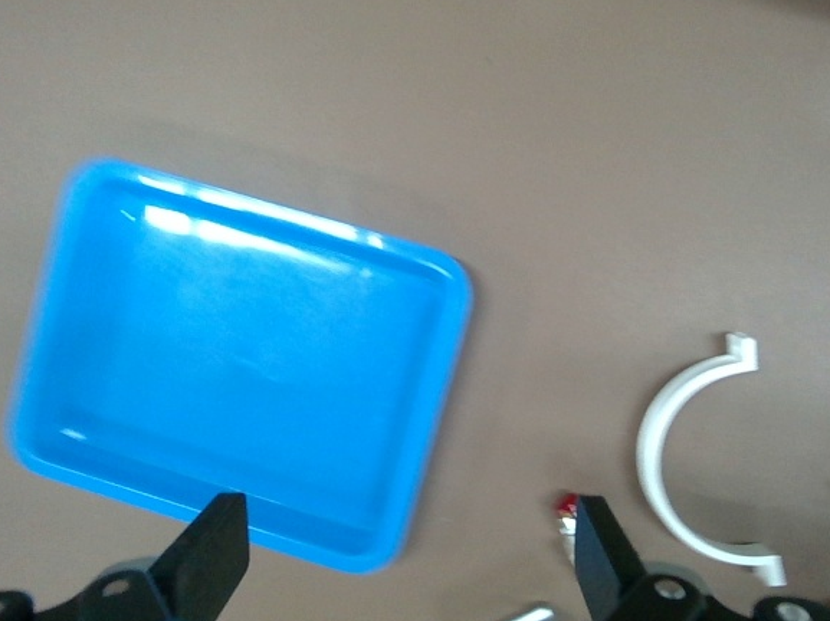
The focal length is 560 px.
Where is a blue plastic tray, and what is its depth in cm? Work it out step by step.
Location: (258, 348)
Edge pixels: (35, 309), (435, 422)
Size in pixels = √((435 − 35)² + (422 − 309)²) = 416 px
Actual size ≈ 33.5 cm
Distance = focal length × actual size / size in pixels = 560 × 33.5 / 416 = 45.1 cm
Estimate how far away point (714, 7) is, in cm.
43.3
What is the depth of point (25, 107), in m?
0.463
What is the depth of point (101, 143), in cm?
46.2
